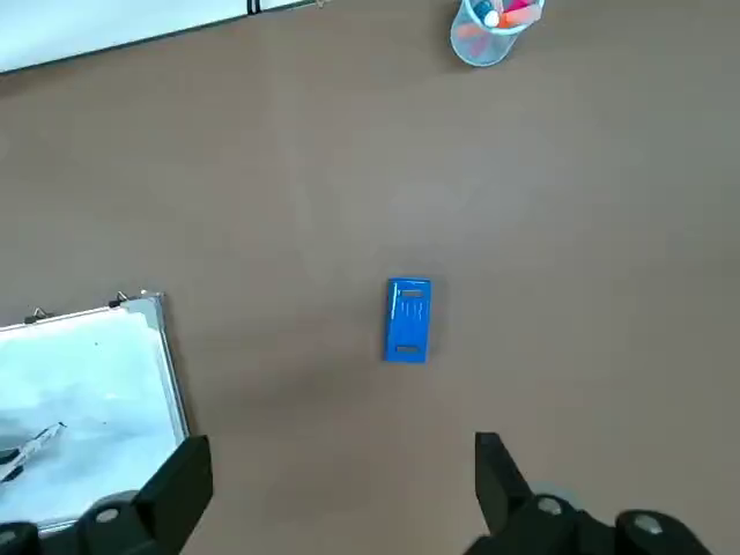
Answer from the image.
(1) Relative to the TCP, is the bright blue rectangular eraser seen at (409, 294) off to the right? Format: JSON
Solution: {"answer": true}
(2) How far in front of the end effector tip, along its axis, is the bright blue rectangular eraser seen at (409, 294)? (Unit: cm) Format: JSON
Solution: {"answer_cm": 40.9}
